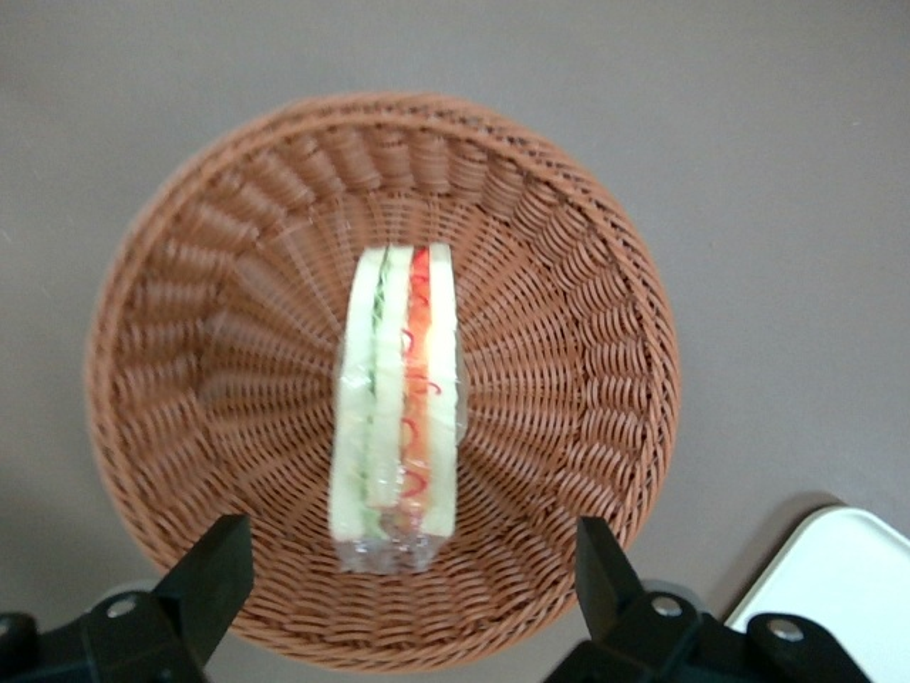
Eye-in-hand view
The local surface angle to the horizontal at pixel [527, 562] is 60 degrees.
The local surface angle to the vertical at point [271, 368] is 86 degrees.
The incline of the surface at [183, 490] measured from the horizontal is 59 degrees.
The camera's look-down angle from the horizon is 84 degrees.
